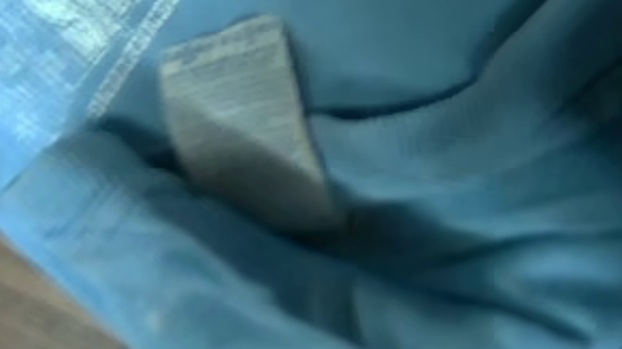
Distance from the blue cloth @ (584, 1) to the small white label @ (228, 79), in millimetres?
80 millimetres

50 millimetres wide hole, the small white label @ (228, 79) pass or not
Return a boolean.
true

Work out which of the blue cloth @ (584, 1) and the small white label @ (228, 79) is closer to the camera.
the blue cloth

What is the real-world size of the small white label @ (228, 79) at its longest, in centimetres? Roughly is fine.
5 centimetres

